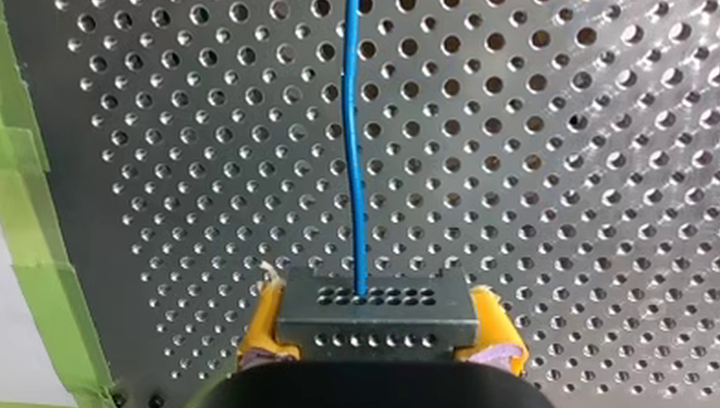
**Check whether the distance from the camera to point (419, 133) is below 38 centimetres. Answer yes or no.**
Yes

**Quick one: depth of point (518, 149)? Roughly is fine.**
28 centimetres

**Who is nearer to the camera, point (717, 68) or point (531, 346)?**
Point (717, 68)

